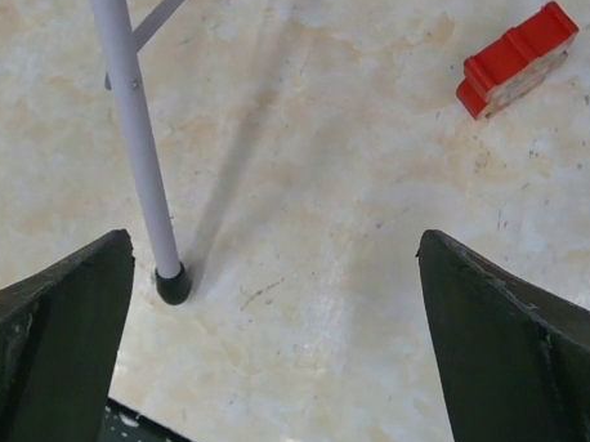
- fingertips → the small red toy seen at x=508, y=68: 15.6 cm
